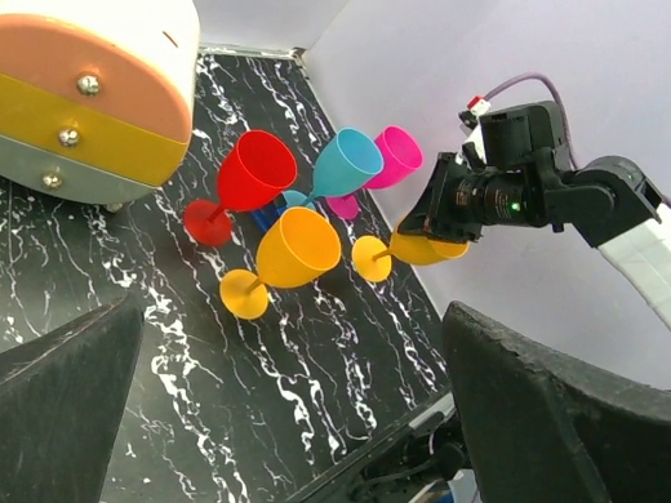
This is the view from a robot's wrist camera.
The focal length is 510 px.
Q1. What's the front-to-back distance from the surface at [151, 308] to the surface at [342, 49], relative to the camera (inches)? Leave out the unit.
A1. 17.4

Q2. What's the front-to-back distance from the surface at [594, 231] to the surface at [244, 50], relative to the camera (inches)? Leave out the unit.
A2. 19.1

Q3. What's the distance to the surface at [13, 168] from the camera position (inches)? Leave out the unit.
A3. 20.4

Q4. Distance, the surface at [49, 230] to the surface at [342, 49] (inches)? Leave out the unit.
A4. 27.9

Q5. Is the surface at [49, 230] more than 9 inches from where the picture was taken?
A5. Yes

Q6. Would you say the surface at [178, 143] sits under 50 inches away from the camera?
A6. Yes

